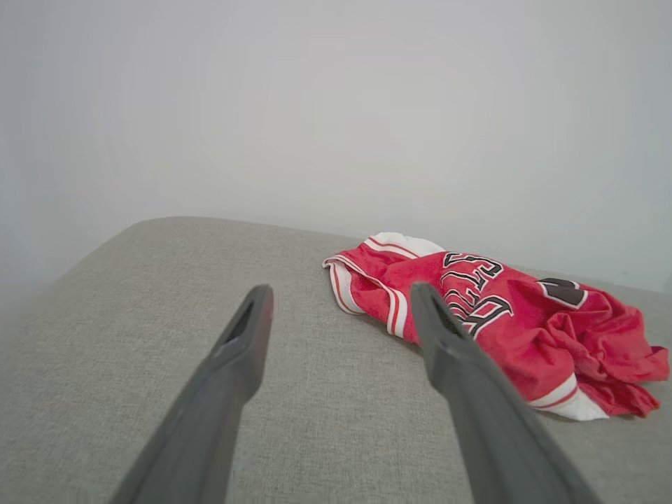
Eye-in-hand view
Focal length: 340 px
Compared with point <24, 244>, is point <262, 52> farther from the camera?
no
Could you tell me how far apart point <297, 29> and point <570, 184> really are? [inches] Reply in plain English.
Just about 21.3 inches.
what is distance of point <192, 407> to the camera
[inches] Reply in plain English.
It's about 2.7 inches away.
